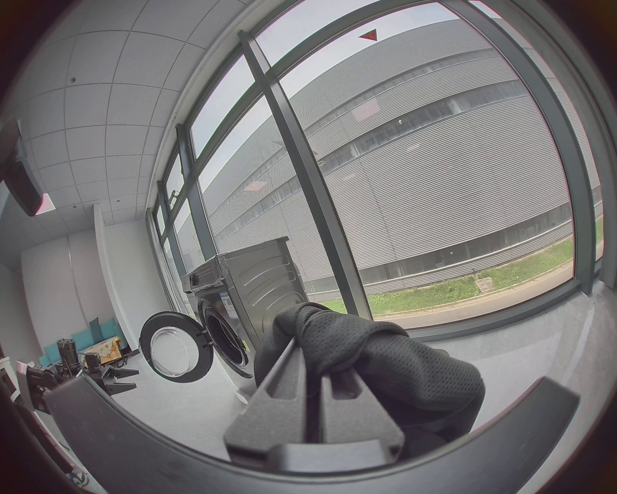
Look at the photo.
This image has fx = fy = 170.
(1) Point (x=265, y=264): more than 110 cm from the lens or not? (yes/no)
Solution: No.
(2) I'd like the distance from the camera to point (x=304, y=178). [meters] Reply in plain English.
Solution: The range from the camera to point (x=304, y=178) is 0.855 m.
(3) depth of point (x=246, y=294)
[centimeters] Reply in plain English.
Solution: Relative to the camera, point (x=246, y=294) sits at a depth of 58.5 cm.
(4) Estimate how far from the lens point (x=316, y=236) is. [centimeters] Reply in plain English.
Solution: Point (x=316, y=236) lies at roughly 102.4 cm from the camera.
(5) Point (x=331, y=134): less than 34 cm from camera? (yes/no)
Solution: No.
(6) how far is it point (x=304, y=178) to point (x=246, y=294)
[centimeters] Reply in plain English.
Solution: The real-world distance between point (x=304, y=178) and point (x=246, y=294) is approximately 64.0 cm.
